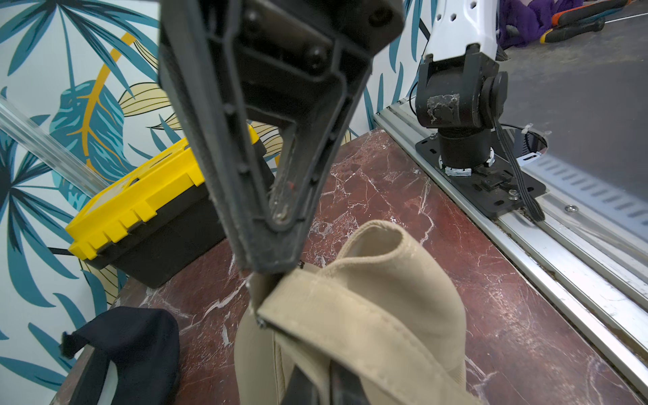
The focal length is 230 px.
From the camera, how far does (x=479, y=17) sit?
23.2 cm

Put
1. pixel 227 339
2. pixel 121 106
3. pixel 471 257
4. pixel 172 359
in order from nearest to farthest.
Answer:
pixel 471 257 < pixel 172 359 < pixel 227 339 < pixel 121 106

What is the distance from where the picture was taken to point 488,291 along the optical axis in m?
0.228

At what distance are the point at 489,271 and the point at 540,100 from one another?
1.072 feet

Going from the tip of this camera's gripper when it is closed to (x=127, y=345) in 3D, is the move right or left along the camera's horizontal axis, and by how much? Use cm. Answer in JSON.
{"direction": "left", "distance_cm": 24.3}

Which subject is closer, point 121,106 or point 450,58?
point 450,58

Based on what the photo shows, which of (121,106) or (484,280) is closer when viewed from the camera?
(484,280)

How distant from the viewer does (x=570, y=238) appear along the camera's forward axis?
22.9 cm

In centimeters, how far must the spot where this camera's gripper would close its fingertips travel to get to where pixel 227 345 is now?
28.3

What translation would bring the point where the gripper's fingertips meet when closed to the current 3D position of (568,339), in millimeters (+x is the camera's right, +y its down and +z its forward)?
(198, 54, 87)

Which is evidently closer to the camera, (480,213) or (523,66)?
(480,213)

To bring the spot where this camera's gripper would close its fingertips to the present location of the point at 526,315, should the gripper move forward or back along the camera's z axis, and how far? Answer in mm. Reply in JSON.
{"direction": "forward", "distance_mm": 108}

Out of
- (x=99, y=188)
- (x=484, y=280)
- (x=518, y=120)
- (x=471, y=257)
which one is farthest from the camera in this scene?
(x=99, y=188)

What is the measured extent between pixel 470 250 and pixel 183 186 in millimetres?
451

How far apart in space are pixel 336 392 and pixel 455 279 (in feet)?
0.771

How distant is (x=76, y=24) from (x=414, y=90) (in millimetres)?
733

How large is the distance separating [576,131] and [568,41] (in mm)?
304

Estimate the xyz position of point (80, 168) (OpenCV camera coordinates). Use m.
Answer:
(-0.613, -0.078, 0.571)

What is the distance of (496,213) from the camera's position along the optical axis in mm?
272

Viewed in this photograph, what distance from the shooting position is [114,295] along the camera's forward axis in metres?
0.556

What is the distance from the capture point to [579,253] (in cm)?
21.9

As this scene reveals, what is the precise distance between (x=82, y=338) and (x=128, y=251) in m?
0.181

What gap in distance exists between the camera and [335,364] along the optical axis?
0.228 feet

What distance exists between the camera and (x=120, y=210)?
0.385 metres

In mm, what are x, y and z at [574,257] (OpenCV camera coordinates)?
(240, 50, 217)

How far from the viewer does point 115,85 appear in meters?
0.495

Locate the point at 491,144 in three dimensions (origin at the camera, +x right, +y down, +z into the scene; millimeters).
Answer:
(229, -73, 310)
